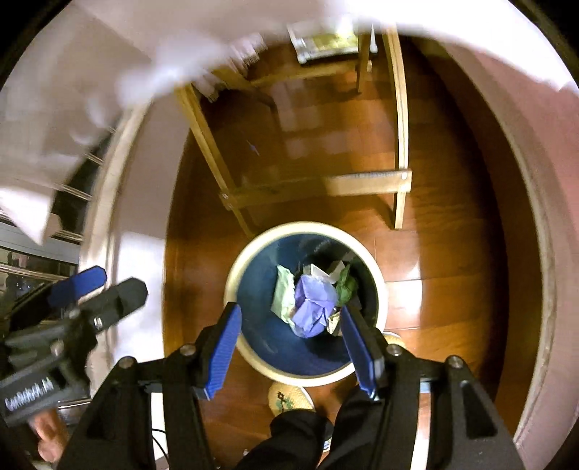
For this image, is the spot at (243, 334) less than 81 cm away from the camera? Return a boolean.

True

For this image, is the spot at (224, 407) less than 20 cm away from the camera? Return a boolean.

False

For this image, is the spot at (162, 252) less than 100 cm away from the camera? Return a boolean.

True

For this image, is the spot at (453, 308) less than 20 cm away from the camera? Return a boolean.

False

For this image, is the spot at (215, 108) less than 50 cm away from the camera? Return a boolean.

False

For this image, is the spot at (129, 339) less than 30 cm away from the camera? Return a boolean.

False

